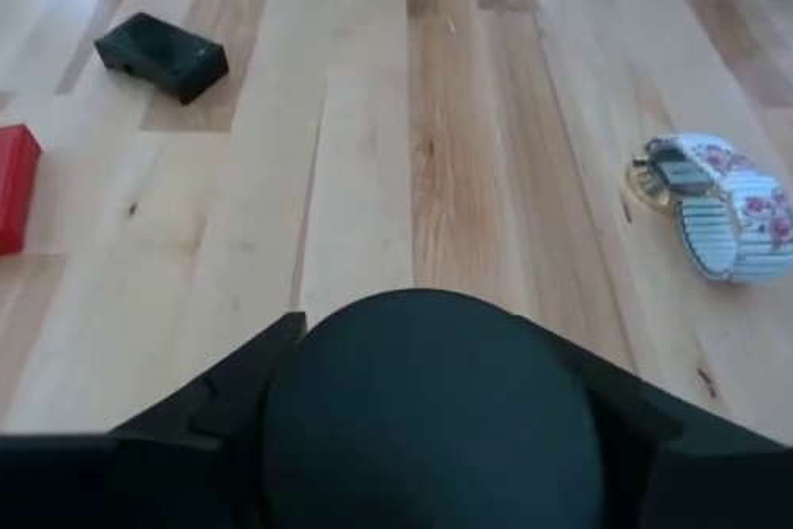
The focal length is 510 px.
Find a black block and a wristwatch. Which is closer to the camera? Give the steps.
Black block: pixel (147, 48), depth ≈ 26.3 cm
Wristwatch: pixel (696, 181), depth ≈ 20.3 cm
Depths: 20.3 < 26.3
Answer: wristwatch
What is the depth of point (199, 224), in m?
0.216
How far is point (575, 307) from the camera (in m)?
0.194
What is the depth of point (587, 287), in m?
0.199
